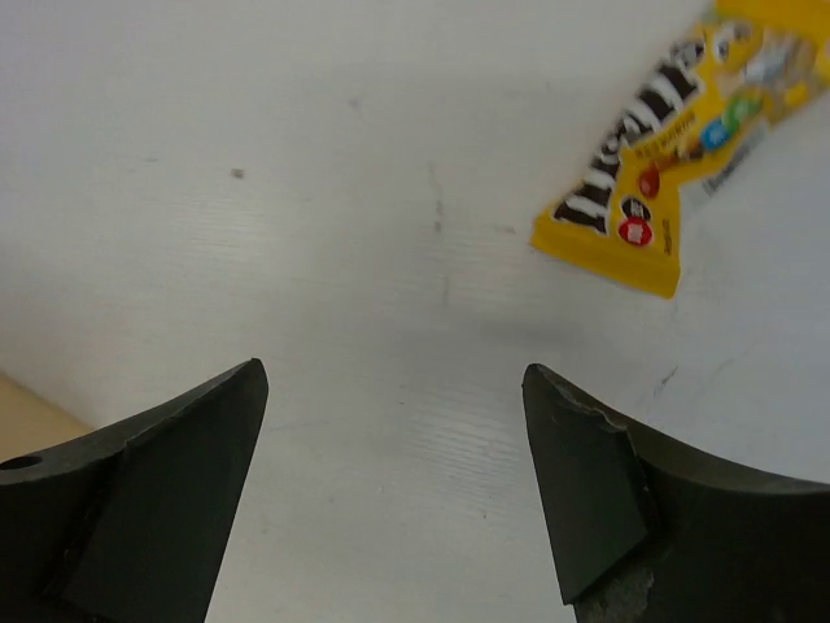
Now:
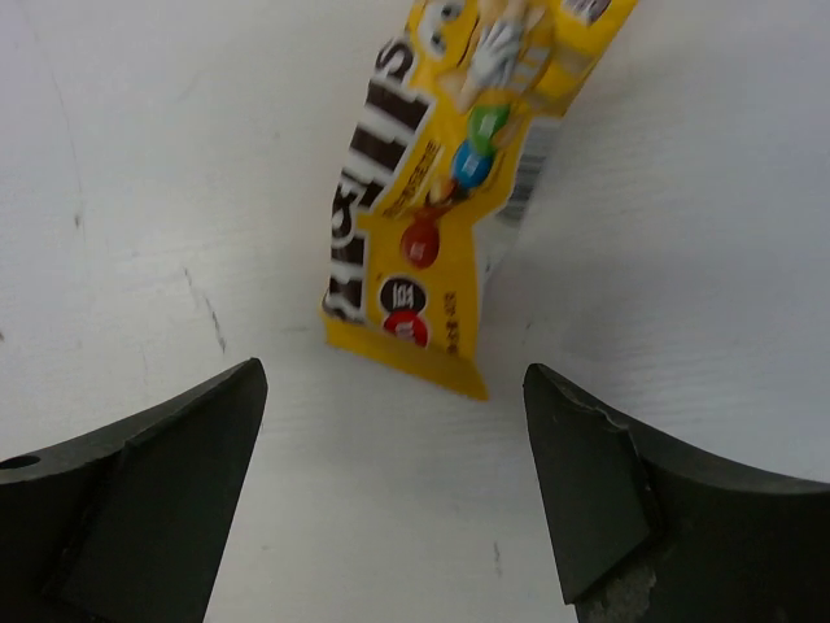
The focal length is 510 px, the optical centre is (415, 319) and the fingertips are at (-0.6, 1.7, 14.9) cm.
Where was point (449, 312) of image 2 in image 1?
[665, 230]
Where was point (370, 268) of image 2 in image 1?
[618, 185]
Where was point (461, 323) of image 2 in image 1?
[672, 240]
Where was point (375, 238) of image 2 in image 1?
[625, 167]
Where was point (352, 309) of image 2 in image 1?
[597, 207]
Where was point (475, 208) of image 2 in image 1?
[694, 170]
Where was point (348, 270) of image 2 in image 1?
[609, 180]
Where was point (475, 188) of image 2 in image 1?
[708, 153]
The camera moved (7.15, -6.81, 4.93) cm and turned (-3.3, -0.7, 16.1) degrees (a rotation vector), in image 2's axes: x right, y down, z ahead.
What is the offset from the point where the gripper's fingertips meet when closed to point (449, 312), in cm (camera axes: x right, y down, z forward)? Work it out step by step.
Match in image 1: (665, 230)
Lens distortion: small
Without the rotation = (665, 230) rotated by (3.3, 0.7, -16.1) degrees = (637, 131)
Shift in x = 637 − 449 = 188 px
Pixels from centre = 637 − 415 = 222 px
Depth = (focal length × move right − pixels from centre × move ahead) ÷ shift = (510 × 7.15 − 222 × 4.93) ÷ 188 = (3646.5 − 1094.46) ÷ 188 = 2552.04 ÷ 188 = 13.6 cm
Right of the camera = (x − centre x) × depth ÷ focal length = (449 − 415) × 13.6 ÷ 510 = 0.9 cm
Down from the camera = (y − centre y) × depth ÷ focal length = (312 − 319) × 13.6 ÷ 510 = -0.2 cm
From the fingertips = (right, down, depth) − fingertips = (0.9, -0.2, 13.6) − (-0.6, 1.7, 14.9) = (1.5, -1.9, -1.3) cm
Is that point where the fingertips would close? no
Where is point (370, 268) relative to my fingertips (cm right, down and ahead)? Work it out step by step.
Match in image 1: (618, 185)
Lens distortion: small
Without the rotation = (618, 185) rotated by (3.3, 0.7, -16.1) degrees = (579, 99)
Shift in x = 579 − 370 = 209 px
Pixels from centre = 579 − 415 = 164 px
Depth = (focal length × move right − pixels from centre × move ahead) ÷ shift = (510 × 7.15 − 164 × 4.93) ÷ 209 = (3646.5 − 808.52) ÷ 209 = 2837.98 ÷ 209 = 13.6 cm
Right of the camera = (x − centre x) × depth ÷ focal length = (370 − 415) × 13.6 ÷ 510 = -1.2 cm
Down from the camera = (y − centre y) × depth ÷ focal length = (268 − 319) × 13.6 ÷ 510 = -1.4 cm
From the fingertips = (right, down, depth) − fingertips = (-1.2, -1.4, 13.6) − (-0.6, 1.7, 14.9) = (-0.6, -3.1, -1.3) cm
Is that point where the fingertips would close? no
